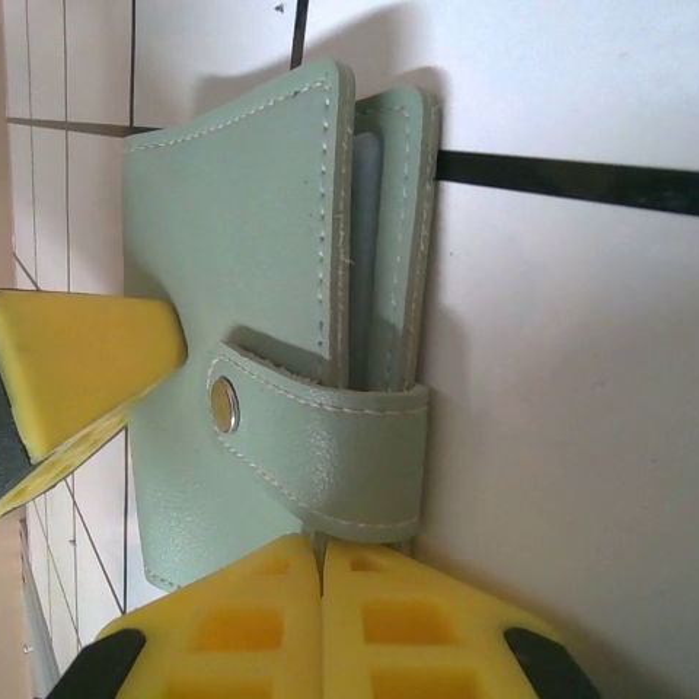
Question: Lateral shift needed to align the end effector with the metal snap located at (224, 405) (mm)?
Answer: left by 17 millimeters

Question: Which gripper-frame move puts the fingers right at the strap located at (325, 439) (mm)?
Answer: right by 0 millimeters, up by 27 millimeters, back by 2 millimeters

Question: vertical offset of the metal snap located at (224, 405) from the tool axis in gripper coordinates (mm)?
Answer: up by 20 millimeters

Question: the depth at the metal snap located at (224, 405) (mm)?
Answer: 99 millimeters

